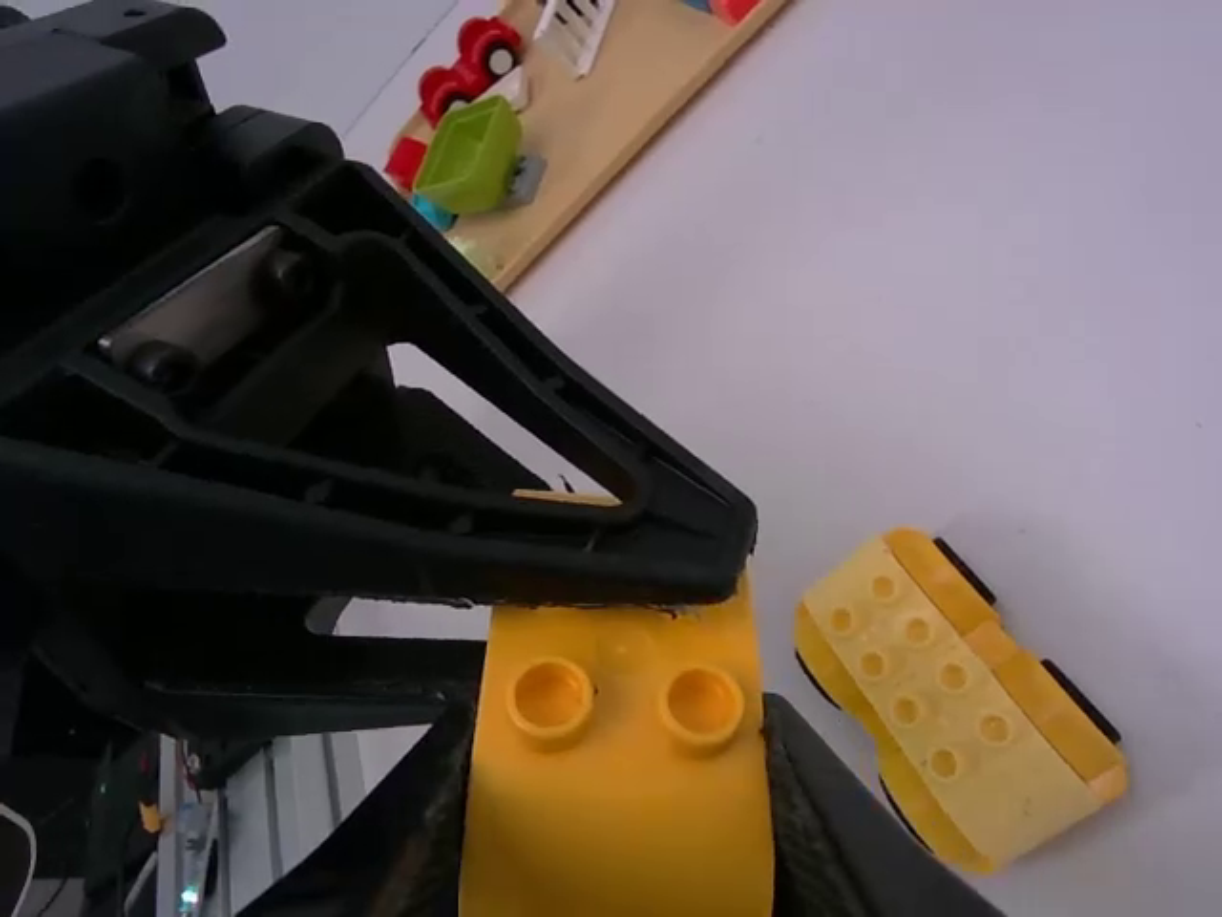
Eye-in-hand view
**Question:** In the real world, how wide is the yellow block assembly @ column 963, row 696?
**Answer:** 5.2 cm.

